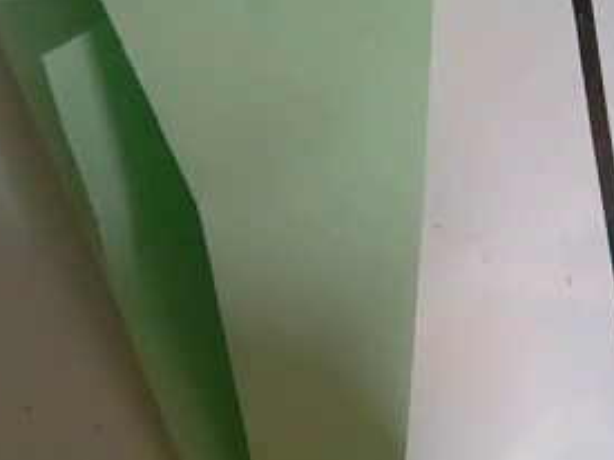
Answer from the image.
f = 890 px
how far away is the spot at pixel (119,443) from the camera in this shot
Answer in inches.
about 3.0 inches
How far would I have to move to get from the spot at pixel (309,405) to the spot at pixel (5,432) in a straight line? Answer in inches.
about 1.1 inches
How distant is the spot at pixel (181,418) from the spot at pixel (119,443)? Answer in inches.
about 0.2 inches
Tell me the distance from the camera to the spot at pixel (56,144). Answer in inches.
about 2.7 inches
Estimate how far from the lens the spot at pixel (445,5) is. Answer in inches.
about 3.6 inches
